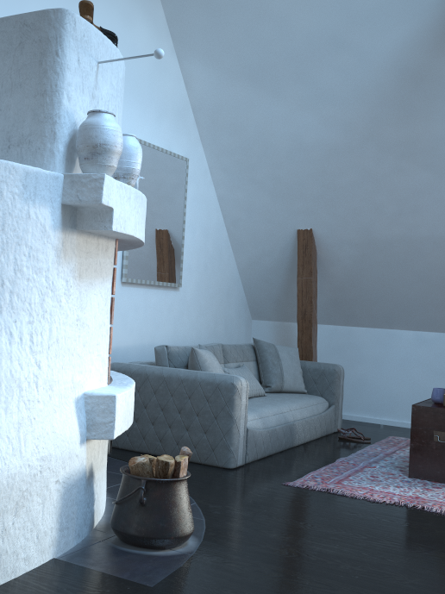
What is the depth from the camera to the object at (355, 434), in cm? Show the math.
Edge pixels: (338, 435), (370, 438)
True size across the view ≈ 28.0 cm
Apparent size = √((370 - 338)² + (438 - 435)²) = 32 px
Focal length ≈ 760 px
Depth = focal length × true size / apparent size = 760 × 28.0 / 32 = 665.0 cm
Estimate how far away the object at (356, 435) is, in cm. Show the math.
Edge pixels: (338, 434), (370, 438)
True size across the view ≈ 27.4 cm
Apparent size = √((370 - 338)² + (438 - 434)²) = 32 px
Depth = focal length × true size / apparent size = 760 × 27.4 / 32 = 650.8 cm
